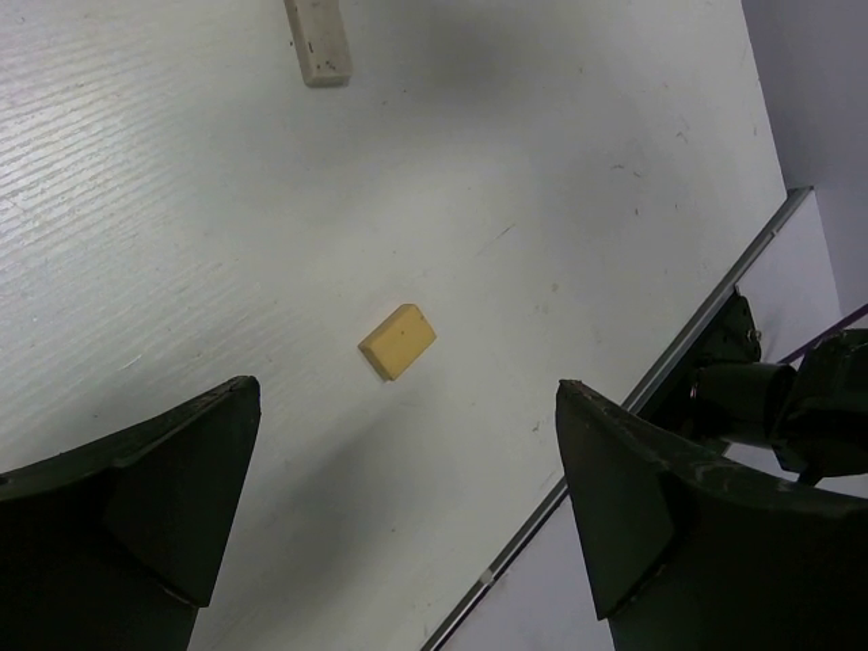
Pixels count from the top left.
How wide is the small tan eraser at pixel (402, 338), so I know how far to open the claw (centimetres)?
2.3 centimetres
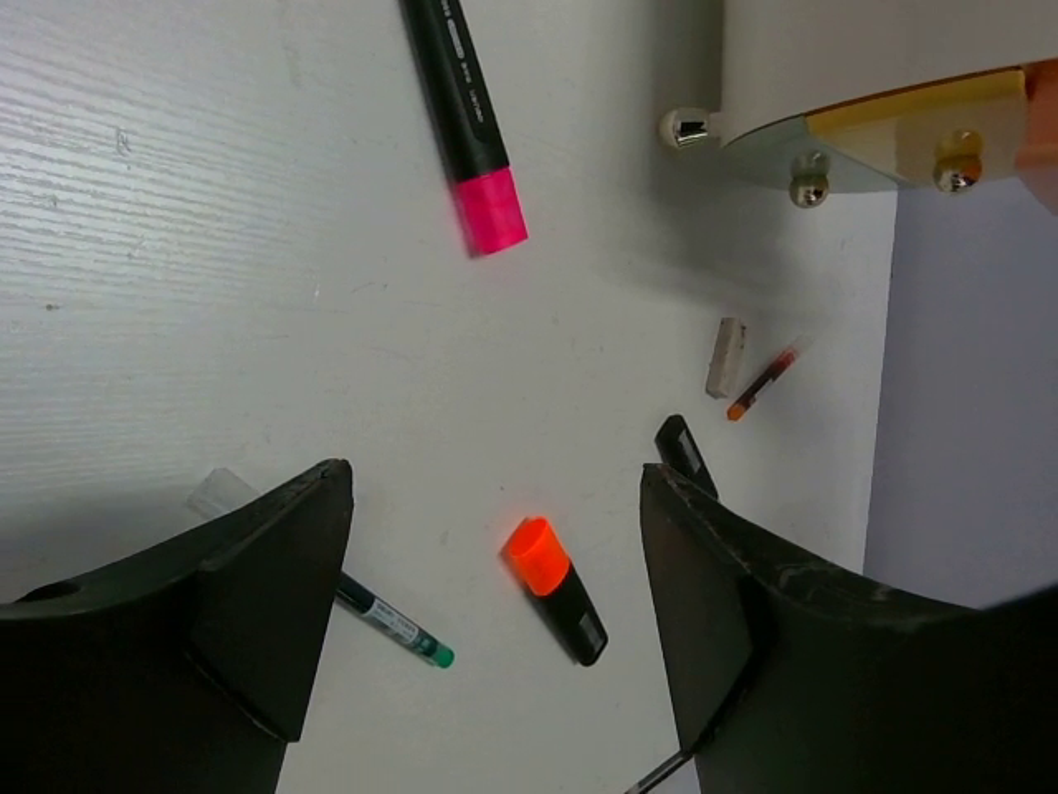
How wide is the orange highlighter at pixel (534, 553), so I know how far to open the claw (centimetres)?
2.6 centimetres
